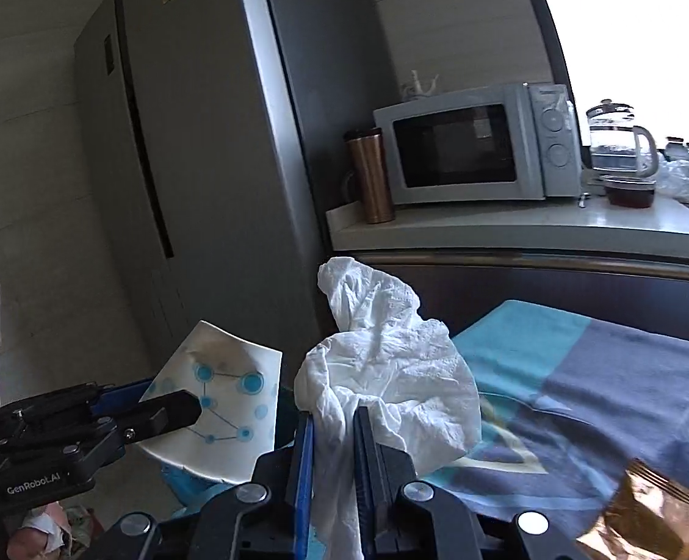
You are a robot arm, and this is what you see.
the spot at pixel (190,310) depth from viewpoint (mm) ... 1017
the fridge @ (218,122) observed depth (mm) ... 719
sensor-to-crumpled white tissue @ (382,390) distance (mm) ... 128
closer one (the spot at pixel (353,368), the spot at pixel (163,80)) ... spot at pixel (353,368)
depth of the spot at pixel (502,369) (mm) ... 333
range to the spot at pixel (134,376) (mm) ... 1241
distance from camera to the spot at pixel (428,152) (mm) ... 806
